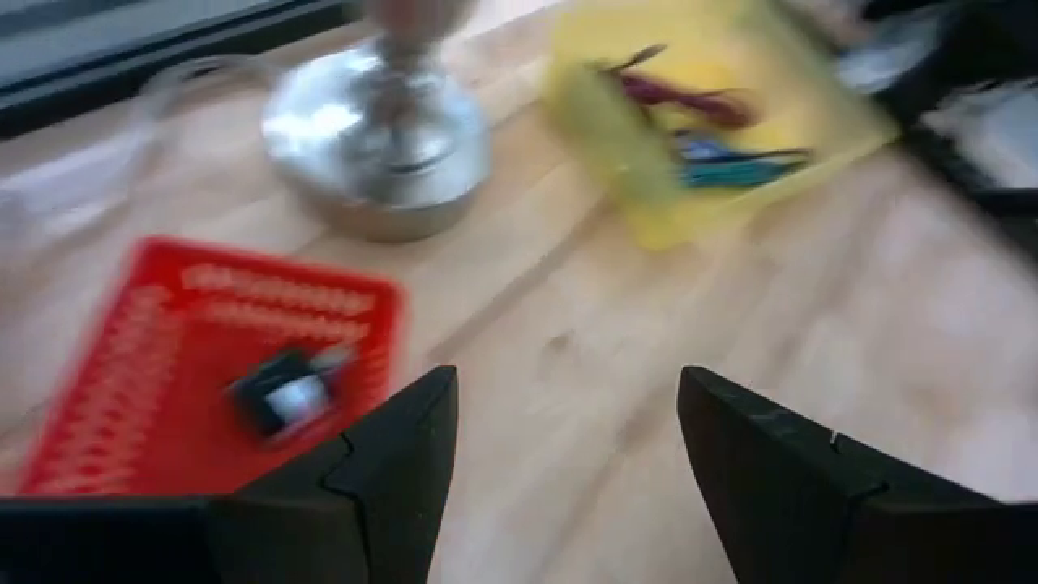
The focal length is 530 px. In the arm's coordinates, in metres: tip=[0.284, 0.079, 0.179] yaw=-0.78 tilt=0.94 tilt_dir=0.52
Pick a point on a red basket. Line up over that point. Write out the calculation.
Red basket: pixel (150, 435)
Where the gripper would land: (422, 515)
Gap right in the picture ≈ -0.121 m
Gap up in the picture ≈ 0.024 m
Picture right, in the arm's axes = (cos(yaw), sin(yaw)) = (cos(-0.78), sin(-0.78)) = (0.711, -0.703)
Picture up, in the arm's axes = (-sin(yaw), cos(yaw)) = (0.703, 0.711)
Move = gap right · picture right + gap up · picture up = -0.121 · (0.711, -0.703) + 0.024 · (0.703, 0.711) = (-0.069, 0.102) m
Goal = tip + move = (0.284, 0.079) + (-0.069, 0.102) = (0.215, 0.181) m
Length of the move = √((-0.069)² + 0.102²) = 0.123 m
Lined up before moving (within 0.02 m)? 0.123 ≥ 0.02, so no
